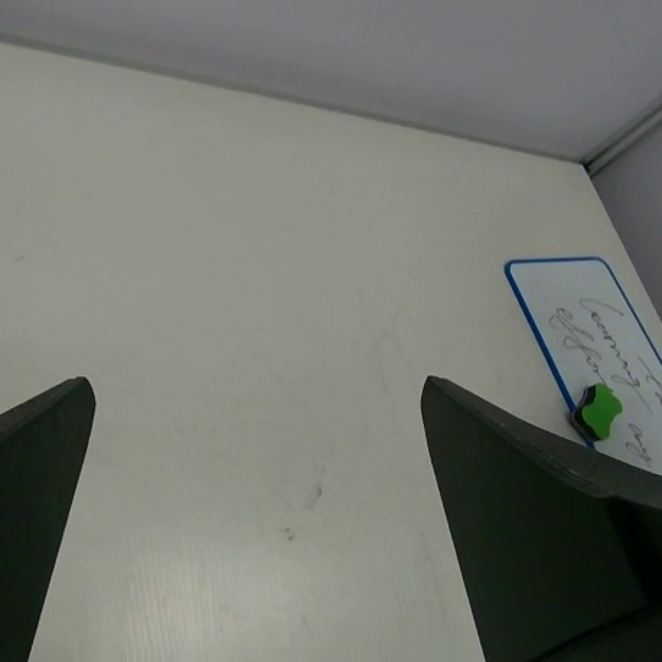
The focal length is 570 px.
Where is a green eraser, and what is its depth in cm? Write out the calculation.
Pixel: (593, 417)
Endpoints: (579, 402), (612, 421)
Apparent size = sqrt((612 - 579)^2 + (421 - 402)^2) = 38 px
Physical size: about 4.4 cm
Distance = focal length * physical size / apparent size = 570 * 4.4 / 38 = 66.0 cm
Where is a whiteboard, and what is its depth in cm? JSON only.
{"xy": [593, 338], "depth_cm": 71.5}
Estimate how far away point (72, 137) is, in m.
0.548
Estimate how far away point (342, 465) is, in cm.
49.0
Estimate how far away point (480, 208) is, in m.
0.749
